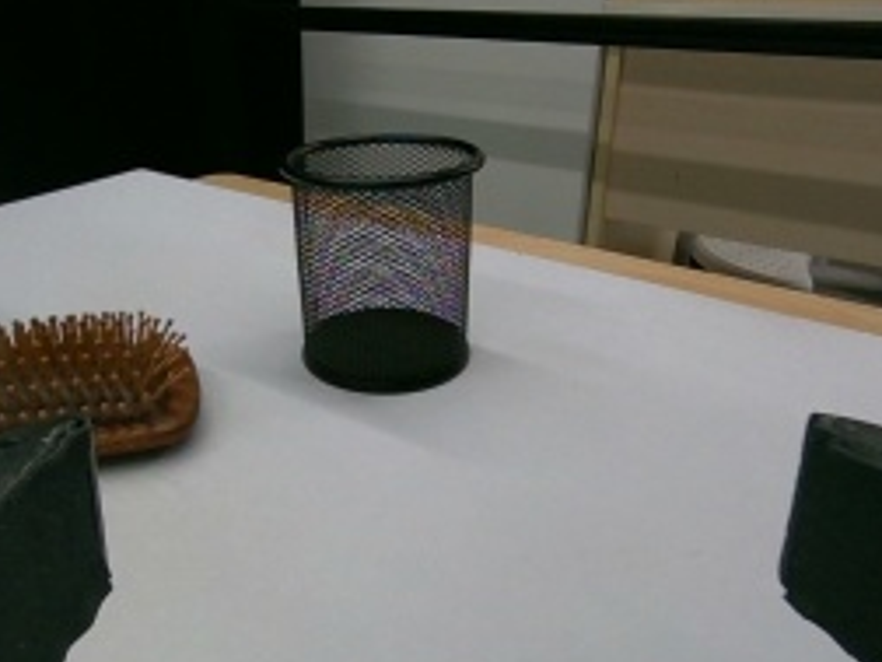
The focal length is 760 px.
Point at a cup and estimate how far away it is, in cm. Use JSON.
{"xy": [383, 187], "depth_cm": 30.1}
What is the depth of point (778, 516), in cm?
26.6
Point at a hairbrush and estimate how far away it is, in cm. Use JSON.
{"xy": [99, 369], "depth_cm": 33.1}
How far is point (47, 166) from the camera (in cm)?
147.7
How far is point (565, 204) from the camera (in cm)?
153.7
